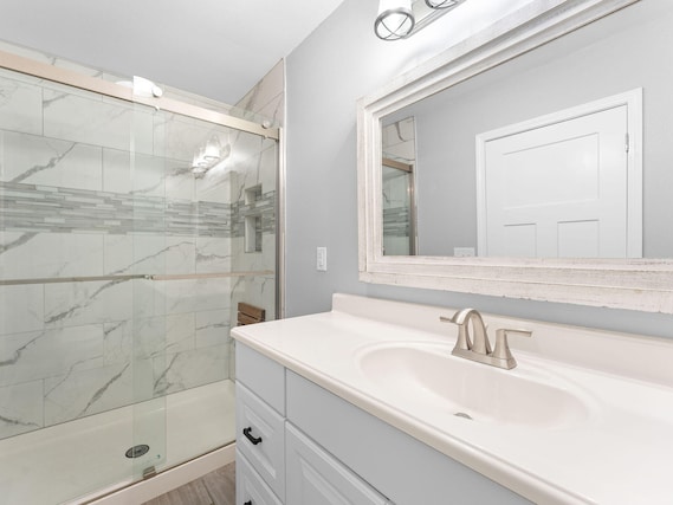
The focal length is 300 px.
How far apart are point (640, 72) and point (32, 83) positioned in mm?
2272

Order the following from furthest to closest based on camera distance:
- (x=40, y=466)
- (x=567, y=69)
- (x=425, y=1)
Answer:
(x=40, y=466) → (x=425, y=1) → (x=567, y=69)

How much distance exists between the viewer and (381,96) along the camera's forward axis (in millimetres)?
1150

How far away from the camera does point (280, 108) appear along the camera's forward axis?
1769mm

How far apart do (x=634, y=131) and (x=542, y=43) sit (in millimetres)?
316

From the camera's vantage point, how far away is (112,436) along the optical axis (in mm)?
1568

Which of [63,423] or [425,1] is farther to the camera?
[63,423]

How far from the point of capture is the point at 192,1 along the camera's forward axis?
51.5 inches

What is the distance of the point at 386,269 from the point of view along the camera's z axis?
3.83ft

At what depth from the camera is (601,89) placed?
71cm

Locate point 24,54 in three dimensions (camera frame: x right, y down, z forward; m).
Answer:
(-1.67, -1.05, 1.53)

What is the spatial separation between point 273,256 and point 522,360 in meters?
1.33

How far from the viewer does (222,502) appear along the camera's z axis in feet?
4.23

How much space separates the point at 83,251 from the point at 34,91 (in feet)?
2.73

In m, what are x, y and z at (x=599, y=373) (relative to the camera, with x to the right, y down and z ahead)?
(0.57, 0.26, 0.70)

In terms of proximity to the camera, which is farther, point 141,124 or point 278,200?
point 278,200

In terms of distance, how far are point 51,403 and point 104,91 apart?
162 cm

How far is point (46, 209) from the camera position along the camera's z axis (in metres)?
1.54

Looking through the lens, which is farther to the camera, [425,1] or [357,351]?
[425,1]

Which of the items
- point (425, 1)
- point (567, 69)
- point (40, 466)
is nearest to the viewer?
point (567, 69)

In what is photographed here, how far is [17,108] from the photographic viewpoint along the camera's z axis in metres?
1.43

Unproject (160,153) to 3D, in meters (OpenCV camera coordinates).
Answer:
(-0.89, -0.50, 1.48)

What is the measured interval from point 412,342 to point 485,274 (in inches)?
11.4
